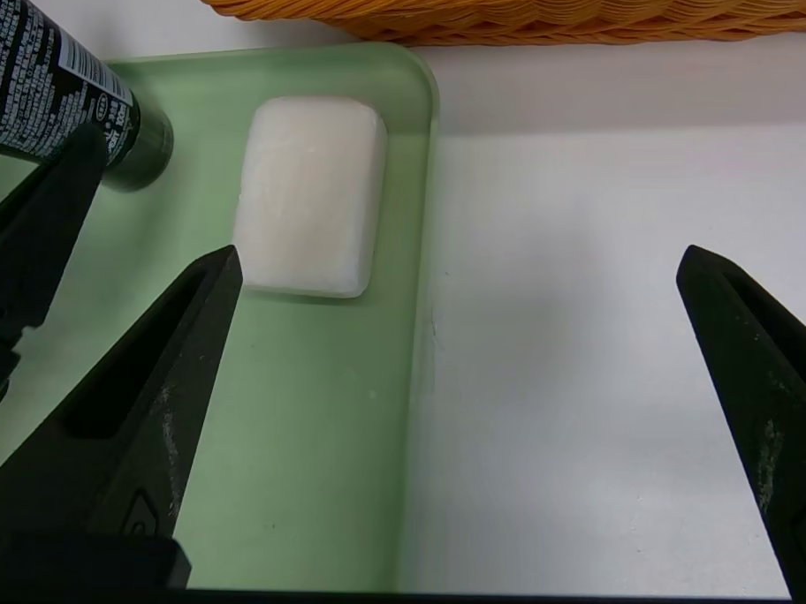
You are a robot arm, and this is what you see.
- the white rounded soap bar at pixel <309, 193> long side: 3.4 inches
